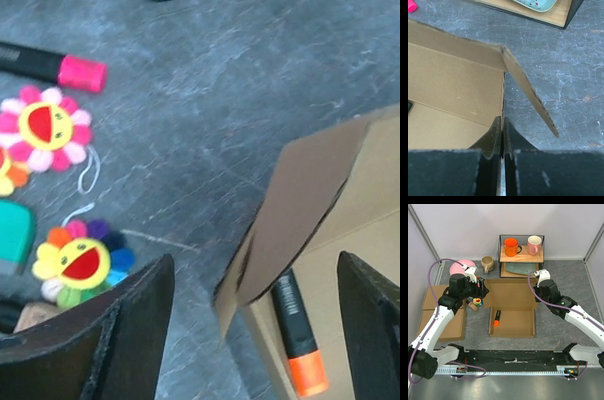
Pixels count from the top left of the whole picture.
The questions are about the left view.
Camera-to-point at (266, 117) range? The point at (266, 117) sits 0.398 m from the camera.
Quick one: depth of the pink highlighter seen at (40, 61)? The pink highlighter seen at (40, 61) has a depth from the camera of 0.368 m.
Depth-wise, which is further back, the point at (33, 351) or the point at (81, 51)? Looking at the point at (33, 351) and the point at (81, 51), the one further back is the point at (81, 51).
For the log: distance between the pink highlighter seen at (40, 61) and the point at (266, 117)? The estimated distance from the point at (266, 117) to the pink highlighter seen at (40, 61) is 0.200 m.
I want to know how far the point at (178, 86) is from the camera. Along the camera's viewing axis, the point at (178, 86) is 0.394 m out.
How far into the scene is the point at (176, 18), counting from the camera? The camera's distance to the point at (176, 18) comes out to 0.408 m.
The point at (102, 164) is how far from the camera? The estimated depth of the point at (102, 164) from the camera is 0.372 m.
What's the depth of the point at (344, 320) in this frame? The camera's distance to the point at (344, 320) comes out to 0.122 m.
